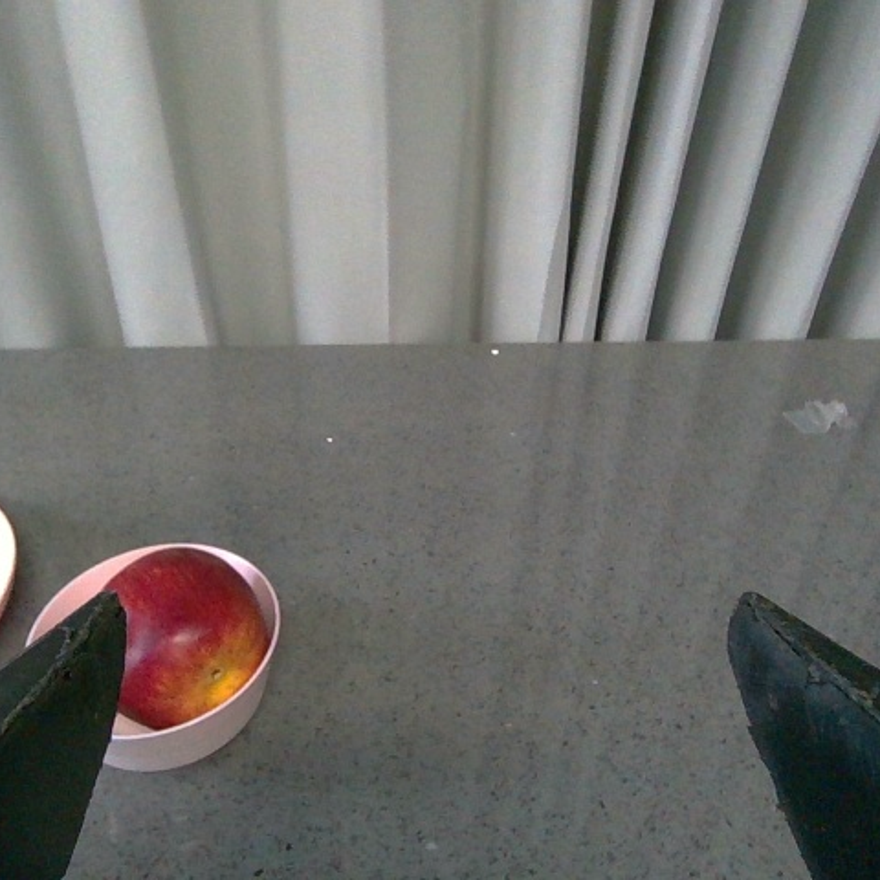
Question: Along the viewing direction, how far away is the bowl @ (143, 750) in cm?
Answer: 31.8 centimetres

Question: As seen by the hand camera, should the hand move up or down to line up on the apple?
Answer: down

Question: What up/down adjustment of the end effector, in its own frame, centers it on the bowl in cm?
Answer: 20.4 centimetres down

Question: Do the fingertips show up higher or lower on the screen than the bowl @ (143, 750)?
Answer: higher

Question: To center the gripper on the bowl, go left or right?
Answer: left

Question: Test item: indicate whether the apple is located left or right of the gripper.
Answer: left

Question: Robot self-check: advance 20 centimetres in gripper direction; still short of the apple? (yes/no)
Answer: no

